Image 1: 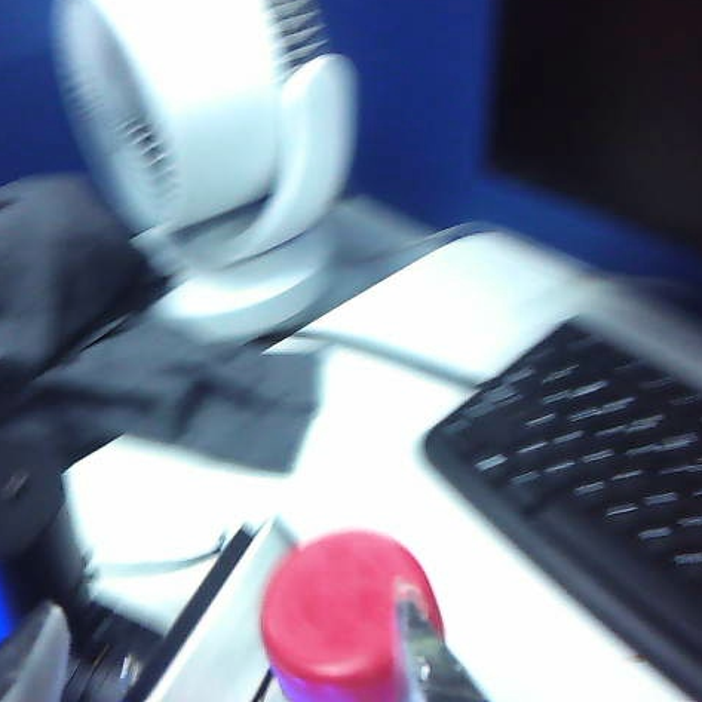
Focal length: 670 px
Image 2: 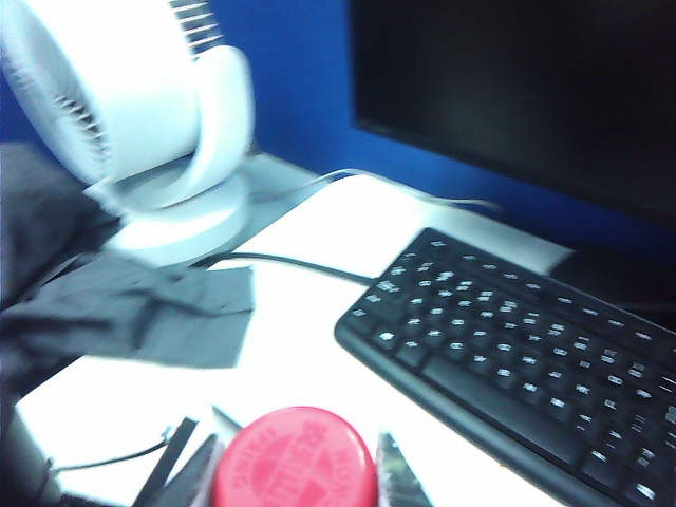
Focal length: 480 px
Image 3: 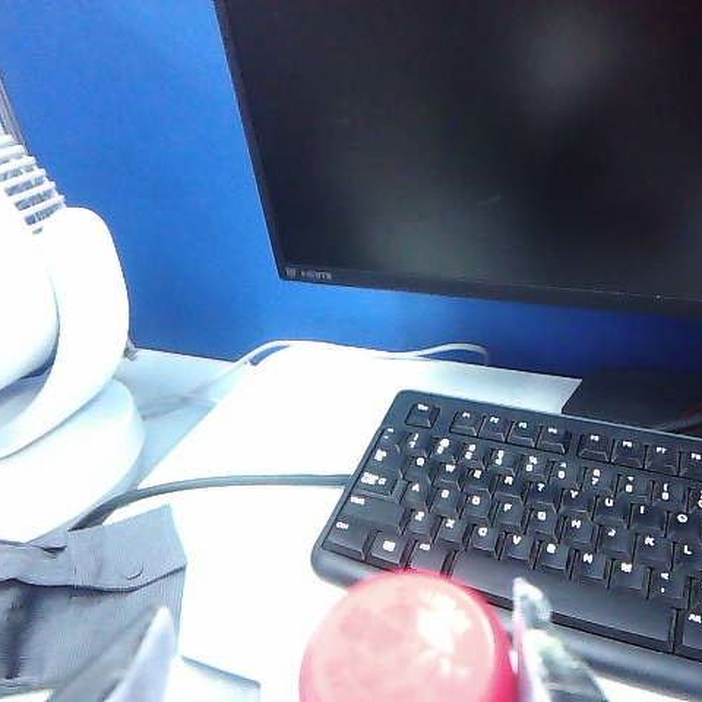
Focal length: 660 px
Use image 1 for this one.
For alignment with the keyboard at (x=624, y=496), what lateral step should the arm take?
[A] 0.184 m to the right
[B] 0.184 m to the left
[A]
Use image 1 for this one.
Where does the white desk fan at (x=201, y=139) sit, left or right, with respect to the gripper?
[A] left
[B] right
[A]
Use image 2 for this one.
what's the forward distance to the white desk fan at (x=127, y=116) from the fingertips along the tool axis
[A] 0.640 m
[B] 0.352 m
[B]
